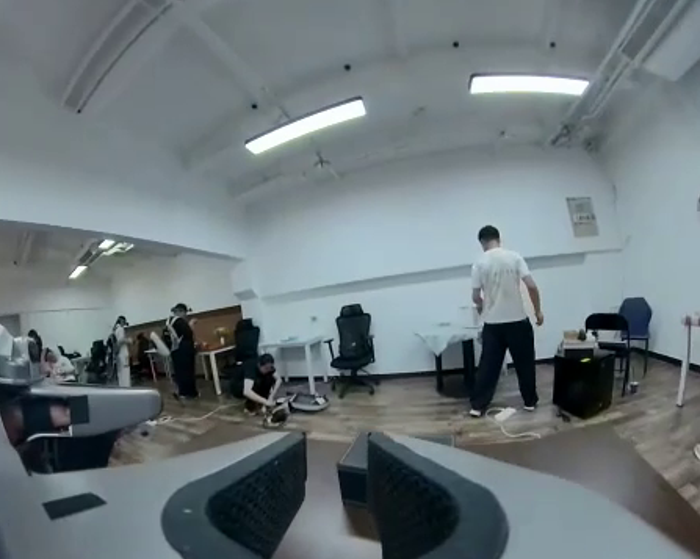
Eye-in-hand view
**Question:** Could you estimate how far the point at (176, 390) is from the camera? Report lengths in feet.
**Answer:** 11.8

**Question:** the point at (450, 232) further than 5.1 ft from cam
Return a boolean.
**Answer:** True

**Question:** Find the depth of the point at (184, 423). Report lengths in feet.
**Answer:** 7.8

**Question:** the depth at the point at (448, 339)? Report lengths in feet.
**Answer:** 7.8

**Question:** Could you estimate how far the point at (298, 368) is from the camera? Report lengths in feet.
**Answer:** 12.9

